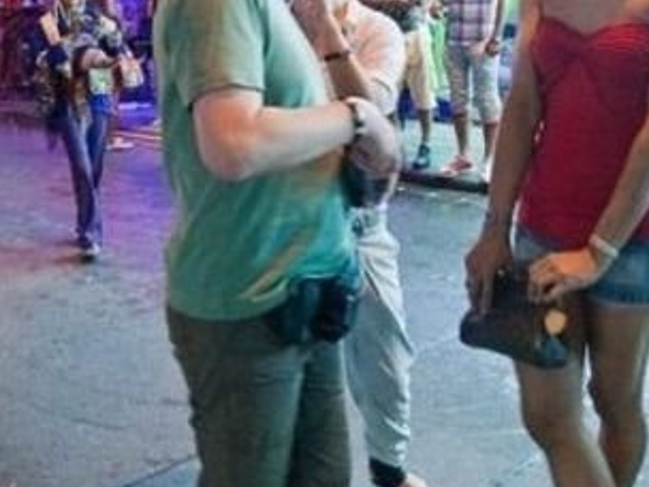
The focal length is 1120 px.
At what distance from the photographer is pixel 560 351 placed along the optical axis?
96.5 inches

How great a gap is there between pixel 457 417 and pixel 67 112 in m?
3.25

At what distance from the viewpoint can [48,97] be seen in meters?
6.35

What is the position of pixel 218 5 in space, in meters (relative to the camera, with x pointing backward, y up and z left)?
(-1.93, 0.41, 0.18)

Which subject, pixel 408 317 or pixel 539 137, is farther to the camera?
pixel 408 317

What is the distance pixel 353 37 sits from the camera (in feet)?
10.2

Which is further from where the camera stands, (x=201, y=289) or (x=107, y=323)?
(x=107, y=323)

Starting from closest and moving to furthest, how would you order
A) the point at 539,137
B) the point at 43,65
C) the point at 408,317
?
the point at 539,137
the point at 408,317
the point at 43,65

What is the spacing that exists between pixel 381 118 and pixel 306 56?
0.19 m

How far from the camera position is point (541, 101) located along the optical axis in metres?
2.52

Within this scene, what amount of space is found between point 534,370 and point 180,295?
83 cm

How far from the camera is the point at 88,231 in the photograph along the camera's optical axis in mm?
6580

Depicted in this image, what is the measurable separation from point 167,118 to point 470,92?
20.5 feet

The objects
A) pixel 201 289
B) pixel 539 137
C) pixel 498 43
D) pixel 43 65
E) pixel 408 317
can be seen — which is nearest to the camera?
pixel 201 289

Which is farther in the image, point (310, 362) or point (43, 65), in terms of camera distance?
point (43, 65)

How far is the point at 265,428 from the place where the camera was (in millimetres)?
2146

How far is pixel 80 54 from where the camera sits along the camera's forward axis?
20.5 feet

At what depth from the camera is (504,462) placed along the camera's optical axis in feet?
12.2

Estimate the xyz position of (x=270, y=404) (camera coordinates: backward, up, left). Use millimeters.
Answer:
(-2146, -305, 102)

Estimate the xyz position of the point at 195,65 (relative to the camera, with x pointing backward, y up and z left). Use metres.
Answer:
(-1.94, 0.31, 0.22)

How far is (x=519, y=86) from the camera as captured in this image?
254cm

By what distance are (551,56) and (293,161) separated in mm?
784

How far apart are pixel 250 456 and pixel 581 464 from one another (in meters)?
0.80
